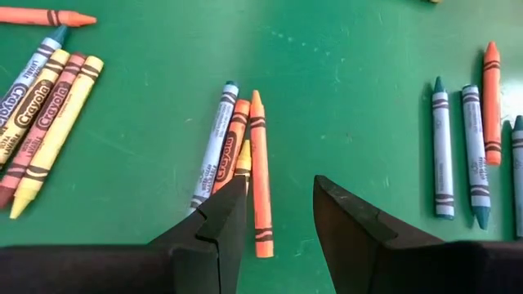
Lining my fingers up with the yellow wax crayon at (64,134) takes a sideways move of 11.4 cm left.
In the wrist camera image, the vertical offset of the brown wax crayon at (46,121) from the gripper's pointing line is 1.8 cm up.
In the plane perpendicular to the gripper's axis, the tool must move to align with the blue-grey crayon at (214,147) by 3.5 cm left and 0.4 cm up.
